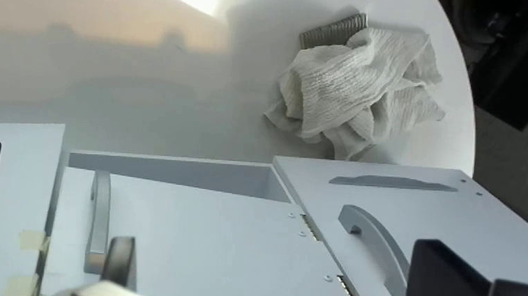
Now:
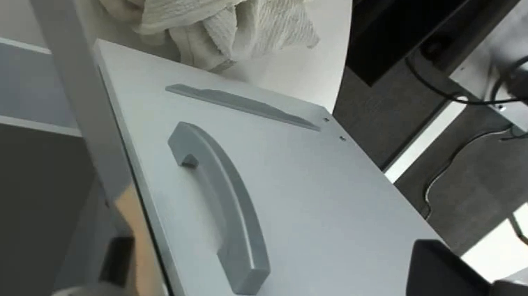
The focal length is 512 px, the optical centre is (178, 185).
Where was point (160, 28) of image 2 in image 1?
[316, 131]
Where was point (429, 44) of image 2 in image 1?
out of view
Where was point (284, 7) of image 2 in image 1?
[410, 96]
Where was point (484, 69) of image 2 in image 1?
out of view
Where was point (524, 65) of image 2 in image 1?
out of view
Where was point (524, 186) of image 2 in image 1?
out of view
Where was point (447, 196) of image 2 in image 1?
out of view
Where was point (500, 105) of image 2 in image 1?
out of view
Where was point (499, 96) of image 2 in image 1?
out of view
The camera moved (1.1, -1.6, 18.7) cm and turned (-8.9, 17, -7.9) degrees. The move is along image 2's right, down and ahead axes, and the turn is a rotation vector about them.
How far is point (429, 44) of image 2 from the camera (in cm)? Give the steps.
In image 1: out of view, so can't triangulate
Depth by eye ≈ 149.8 cm
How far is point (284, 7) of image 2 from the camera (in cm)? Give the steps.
In image 1: (410, 96)
Lens distortion: small
With the camera's turn undone = (410, 96) rotated by (8.9, -17, 7.9) degrees = (264, 44)
Parallax in y = 44 − 7 = 37 px
Pixels from centre = 44 − 185 = -141 px
Depth = (focal length × move down − pixels from centre × move ahead) ÷ parallax = (512 × (-1.6) − (-141) × 18.7) ÷ 37 = (-819.2 − (-2636.7)) ÷ 37 = 1817.5 ÷ 37 = 49.1 cm
